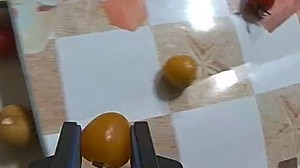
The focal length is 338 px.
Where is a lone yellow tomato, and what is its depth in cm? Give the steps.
Location: (178, 69)
Opposite edges: (167, 84), (192, 58)
Size in the image = sqrt((192 - 167)**2 + (84 - 58)**2) = 36 px
Real size ~ 2.4 cm
Depth = focal length * real size / size in the image = 338 * 2.4 / 36 = 22.5 cm
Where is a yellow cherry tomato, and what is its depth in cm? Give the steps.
Location: (105, 137)
Opposite edges: (105, 112), (105, 167)
Size in the image = 167 - 112 = 55 px
Real size ~ 2.0 cm
Depth = focal length * real size / size in the image = 338 * 2.0 / 55 = 12.3 cm
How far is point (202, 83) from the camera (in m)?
0.227
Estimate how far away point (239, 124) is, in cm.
22.0
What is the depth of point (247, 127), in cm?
22.0
